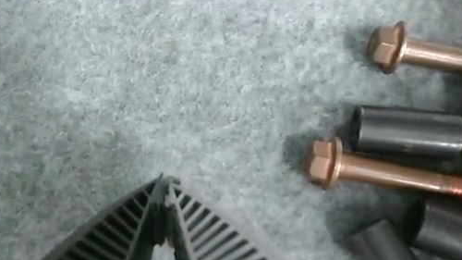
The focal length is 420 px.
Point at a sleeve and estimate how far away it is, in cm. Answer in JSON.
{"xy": [409, 131], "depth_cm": 15.0}
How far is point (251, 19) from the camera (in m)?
0.191
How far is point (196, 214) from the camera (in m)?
0.109
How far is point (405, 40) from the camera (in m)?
0.161
